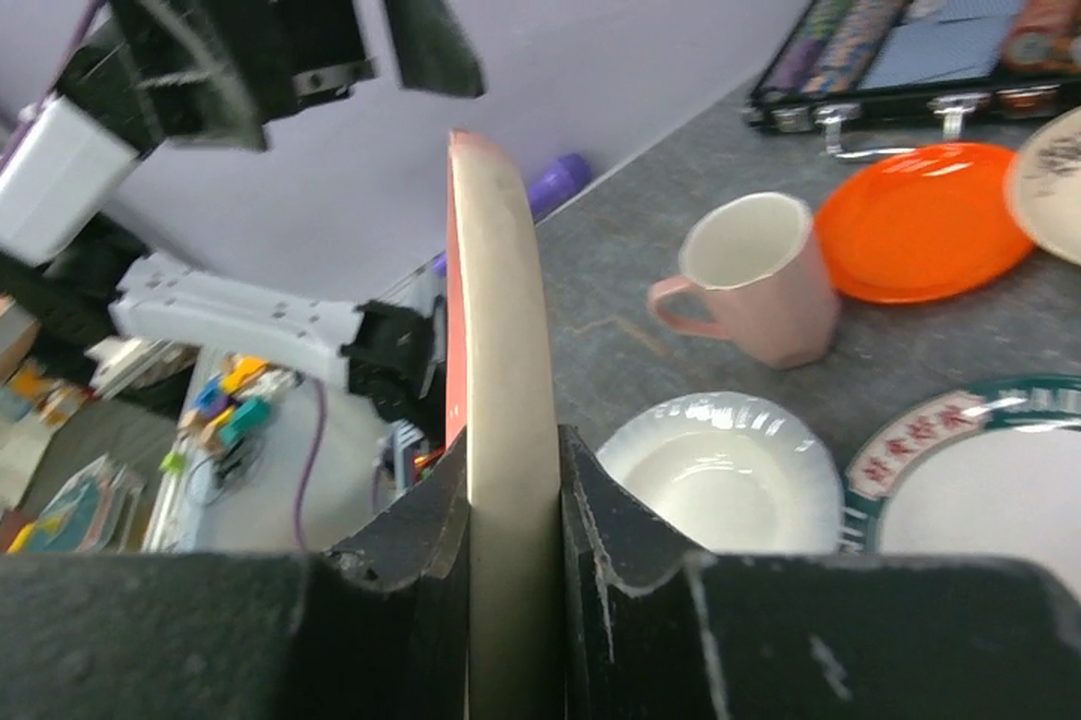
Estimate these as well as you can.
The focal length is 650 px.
Width of the pink mug at pixel (727, 246) greater than 48 mm? Return a boolean.
Answer:
true
Which is further into the scene, the pink mug at pixel (727, 246) or the teal-rimmed plate at pixel (1014, 471)?
Answer:
the pink mug
The orange plate at pixel (921, 236) is how far from the camera?
Answer:
468 mm
